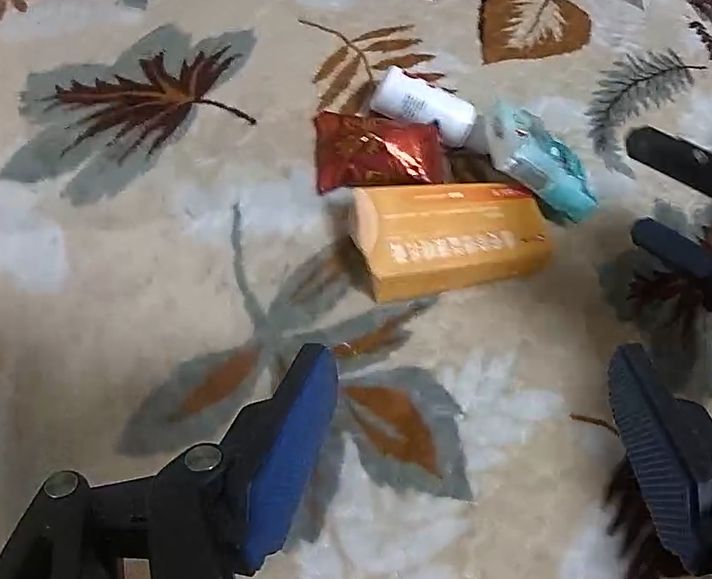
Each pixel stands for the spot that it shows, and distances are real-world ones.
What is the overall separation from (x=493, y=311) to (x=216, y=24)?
0.257 metres

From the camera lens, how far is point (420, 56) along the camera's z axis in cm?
33.9

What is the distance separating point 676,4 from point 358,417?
0.645m

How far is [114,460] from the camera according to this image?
0.192 meters

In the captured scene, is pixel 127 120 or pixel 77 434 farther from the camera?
pixel 127 120

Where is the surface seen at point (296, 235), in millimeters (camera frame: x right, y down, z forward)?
(-30, -25, 254)

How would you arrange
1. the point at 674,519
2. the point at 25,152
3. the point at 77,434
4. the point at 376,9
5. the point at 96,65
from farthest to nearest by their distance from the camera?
the point at 376,9 → the point at 96,65 → the point at 25,152 → the point at 77,434 → the point at 674,519

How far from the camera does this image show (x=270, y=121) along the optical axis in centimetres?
28.2

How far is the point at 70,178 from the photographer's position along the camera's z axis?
242 millimetres

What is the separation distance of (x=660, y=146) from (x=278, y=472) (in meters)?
0.204

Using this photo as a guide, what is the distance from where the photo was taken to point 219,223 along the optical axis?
0.248 m

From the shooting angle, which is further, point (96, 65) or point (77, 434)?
point (96, 65)

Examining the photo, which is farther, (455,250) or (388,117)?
(388,117)

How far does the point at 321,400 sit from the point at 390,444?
0.386 feet

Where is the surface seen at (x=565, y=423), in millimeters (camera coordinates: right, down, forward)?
(101, 70, 240)

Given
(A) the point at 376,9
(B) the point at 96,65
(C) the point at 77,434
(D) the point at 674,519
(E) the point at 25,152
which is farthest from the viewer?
(A) the point at 376,9

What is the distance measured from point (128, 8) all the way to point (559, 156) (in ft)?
1.024

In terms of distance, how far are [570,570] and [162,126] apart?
303mm

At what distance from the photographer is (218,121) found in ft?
0.903

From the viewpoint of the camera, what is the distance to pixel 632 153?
0.677 ft

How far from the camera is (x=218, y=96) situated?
0.284 m

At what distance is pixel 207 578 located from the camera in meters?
0.062

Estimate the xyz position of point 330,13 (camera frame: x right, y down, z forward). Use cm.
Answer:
(-2.6, -19.6, 34.0)
